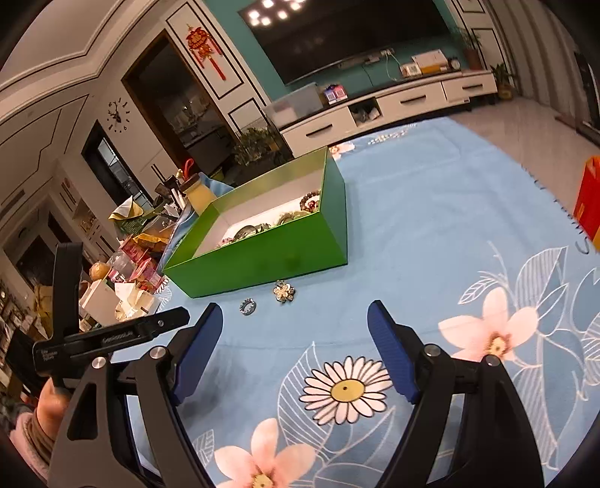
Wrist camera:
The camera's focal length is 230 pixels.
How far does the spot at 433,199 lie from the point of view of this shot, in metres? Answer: 0.251 metres.
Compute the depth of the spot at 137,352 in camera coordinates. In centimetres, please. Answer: 31.9 centimetres.
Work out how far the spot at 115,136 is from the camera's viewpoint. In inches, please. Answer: 86.1 inches.
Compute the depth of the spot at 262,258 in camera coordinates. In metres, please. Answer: 0.262 metres.
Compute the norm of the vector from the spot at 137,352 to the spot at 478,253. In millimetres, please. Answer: 529 millimetres.
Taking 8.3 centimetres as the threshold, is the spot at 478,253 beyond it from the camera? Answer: Yes.
